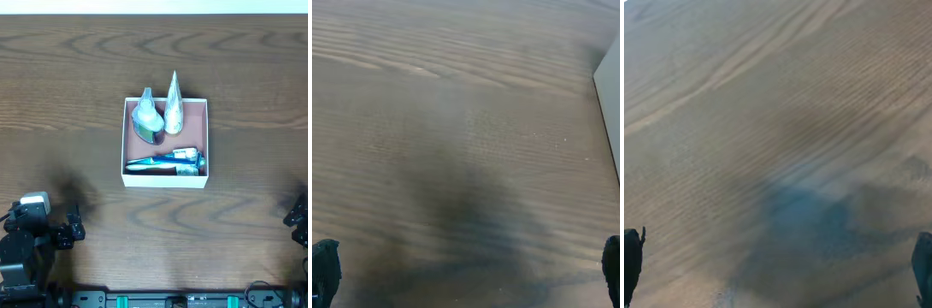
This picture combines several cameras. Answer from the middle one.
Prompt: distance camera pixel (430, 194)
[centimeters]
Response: 21.7cm

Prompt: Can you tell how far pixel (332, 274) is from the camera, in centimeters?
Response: 9.3cm

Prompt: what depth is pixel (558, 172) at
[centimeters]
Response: 24.3cm

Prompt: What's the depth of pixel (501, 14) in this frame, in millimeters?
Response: 383mm

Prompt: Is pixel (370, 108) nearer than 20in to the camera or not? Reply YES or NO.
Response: YES

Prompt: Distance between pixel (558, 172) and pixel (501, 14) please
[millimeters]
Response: 253mm

